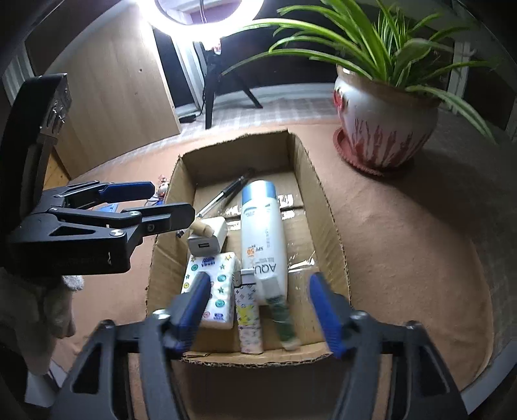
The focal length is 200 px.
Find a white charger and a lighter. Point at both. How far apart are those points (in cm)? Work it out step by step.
White charger: at (210, 239), depth ≈ 19.8 cm
Lighter: at (247, 309), depth ≈ 16.8 cm
Difference in the image plane ≈ 7.2 cm
Depth difference = 19.8 − 16.8 = 3.0 cm
Distance = √(difference in the image plane² + depth difference²) = √(7.2² + 3.0²) = 7.8 cm
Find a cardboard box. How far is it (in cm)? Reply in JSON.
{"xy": [327, 206], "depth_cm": 17.5}
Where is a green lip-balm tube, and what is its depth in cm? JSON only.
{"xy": [284, 321], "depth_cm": 16.9}
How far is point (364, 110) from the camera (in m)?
0.185
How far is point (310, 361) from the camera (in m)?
0.108
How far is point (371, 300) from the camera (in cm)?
17.6
